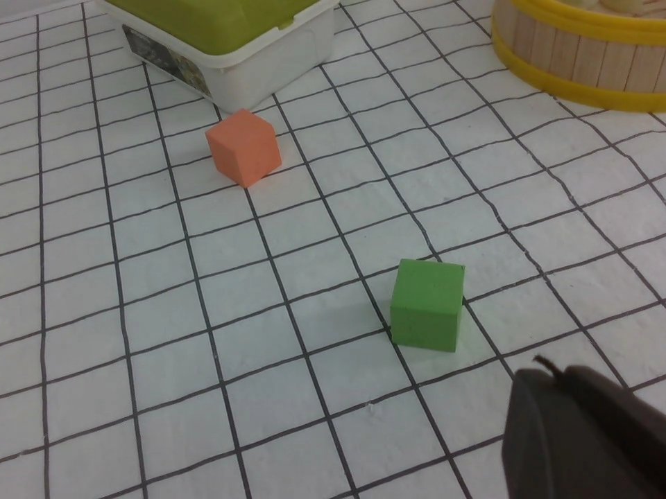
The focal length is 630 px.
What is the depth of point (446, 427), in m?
0.314
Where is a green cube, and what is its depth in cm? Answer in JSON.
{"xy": [426, 305], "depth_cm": 32.0}
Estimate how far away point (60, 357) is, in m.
0.370
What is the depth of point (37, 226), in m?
0.449
